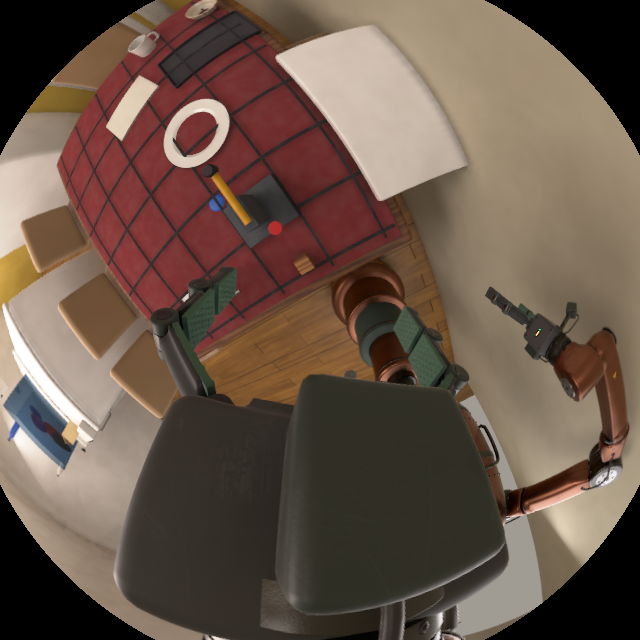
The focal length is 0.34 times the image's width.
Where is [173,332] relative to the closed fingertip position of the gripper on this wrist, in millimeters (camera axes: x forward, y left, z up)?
(-88, 67, -22)

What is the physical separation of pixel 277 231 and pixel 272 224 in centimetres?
2.0

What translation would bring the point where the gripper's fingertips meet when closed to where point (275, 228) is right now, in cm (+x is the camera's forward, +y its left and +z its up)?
(28.4, 10.2, 19.1)

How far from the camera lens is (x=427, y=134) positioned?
1.365ft

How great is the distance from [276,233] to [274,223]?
0.02 metres

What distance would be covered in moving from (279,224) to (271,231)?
2.5 centimetres

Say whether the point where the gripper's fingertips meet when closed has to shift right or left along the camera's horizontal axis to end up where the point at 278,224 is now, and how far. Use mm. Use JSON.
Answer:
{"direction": "left", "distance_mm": 94}

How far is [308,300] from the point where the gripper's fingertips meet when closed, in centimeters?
147.7

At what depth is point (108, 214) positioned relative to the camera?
0.54 metres

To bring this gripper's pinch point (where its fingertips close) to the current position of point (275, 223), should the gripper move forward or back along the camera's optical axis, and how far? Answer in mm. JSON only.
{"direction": "forward", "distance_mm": 278}

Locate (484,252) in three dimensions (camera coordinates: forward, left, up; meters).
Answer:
(0.665, -0.658, 0.270)

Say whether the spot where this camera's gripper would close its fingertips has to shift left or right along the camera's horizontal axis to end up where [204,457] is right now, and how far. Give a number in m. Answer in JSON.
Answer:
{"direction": "left", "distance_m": 0.024}

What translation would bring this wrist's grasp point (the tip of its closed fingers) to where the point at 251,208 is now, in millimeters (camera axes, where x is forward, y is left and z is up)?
(322, 179, 273)

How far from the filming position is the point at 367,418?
0.092 ft

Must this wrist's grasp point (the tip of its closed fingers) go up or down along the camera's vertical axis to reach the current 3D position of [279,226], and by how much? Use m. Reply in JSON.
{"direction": "up", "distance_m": 0.195}

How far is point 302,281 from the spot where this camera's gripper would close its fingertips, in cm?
58.4

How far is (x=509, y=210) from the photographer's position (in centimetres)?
39.9

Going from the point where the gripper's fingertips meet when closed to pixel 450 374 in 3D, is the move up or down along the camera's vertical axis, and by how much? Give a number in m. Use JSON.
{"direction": "down", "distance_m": 0.048}

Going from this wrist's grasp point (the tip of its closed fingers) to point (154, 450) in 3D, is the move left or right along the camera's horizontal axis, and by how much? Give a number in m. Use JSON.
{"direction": "left", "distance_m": 0.036}

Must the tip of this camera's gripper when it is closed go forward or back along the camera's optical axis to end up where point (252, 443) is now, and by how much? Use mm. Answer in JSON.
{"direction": "back", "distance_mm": 132}
